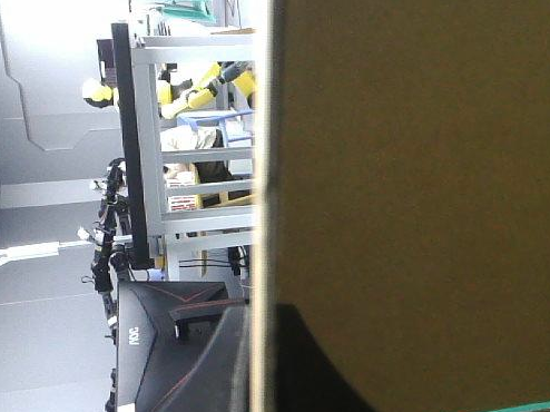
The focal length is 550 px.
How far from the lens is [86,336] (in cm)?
343.3

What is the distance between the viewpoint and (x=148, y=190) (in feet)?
5.68

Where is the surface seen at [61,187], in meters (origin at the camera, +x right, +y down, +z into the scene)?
(-1.980, -0.171, 5.073)

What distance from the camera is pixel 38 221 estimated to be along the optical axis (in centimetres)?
489.5

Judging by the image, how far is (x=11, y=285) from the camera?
3.87 metres

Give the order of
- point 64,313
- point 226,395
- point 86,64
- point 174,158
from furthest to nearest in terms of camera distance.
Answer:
point 86,64, point 64,313, point 174,158, point 226,395

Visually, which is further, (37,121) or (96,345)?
(37,121)

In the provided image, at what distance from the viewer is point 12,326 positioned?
3504 millimetres

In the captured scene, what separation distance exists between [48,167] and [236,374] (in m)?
5.37

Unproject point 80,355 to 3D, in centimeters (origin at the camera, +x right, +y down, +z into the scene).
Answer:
(-116.5, 89.9, 329.2)

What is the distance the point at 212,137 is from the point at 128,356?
2228mm

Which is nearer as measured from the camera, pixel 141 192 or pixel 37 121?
pixel 141 192

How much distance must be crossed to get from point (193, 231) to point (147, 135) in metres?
0.42

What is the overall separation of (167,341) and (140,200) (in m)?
0.47

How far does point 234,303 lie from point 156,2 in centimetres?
222.2

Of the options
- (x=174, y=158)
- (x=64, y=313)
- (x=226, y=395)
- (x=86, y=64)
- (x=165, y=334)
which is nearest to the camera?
(x=226, y=395)

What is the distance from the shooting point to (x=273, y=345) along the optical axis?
0.10 meters

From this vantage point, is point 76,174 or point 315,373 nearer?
point 315,373

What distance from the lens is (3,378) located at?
3137 millimetres

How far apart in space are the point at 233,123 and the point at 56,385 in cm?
187.7

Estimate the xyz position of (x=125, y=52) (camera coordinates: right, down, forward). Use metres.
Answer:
(-0.424, -0.434, 1.550)

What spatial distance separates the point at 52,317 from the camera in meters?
3.58

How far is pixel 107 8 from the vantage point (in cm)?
460.6
